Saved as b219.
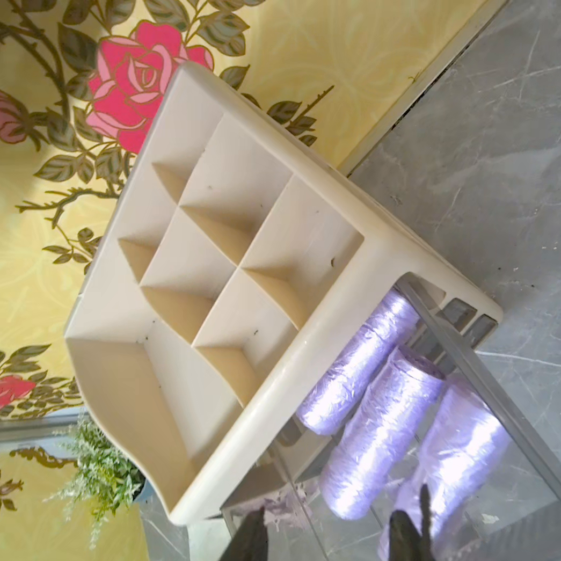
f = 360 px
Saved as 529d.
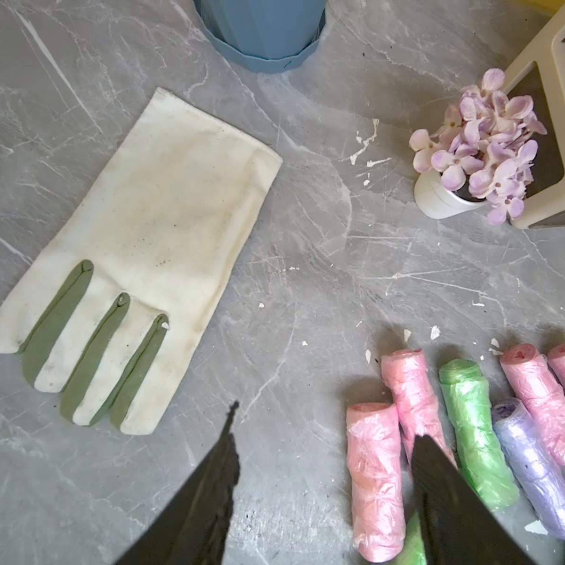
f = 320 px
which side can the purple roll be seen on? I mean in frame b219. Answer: right
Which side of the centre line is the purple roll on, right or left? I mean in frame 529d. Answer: right
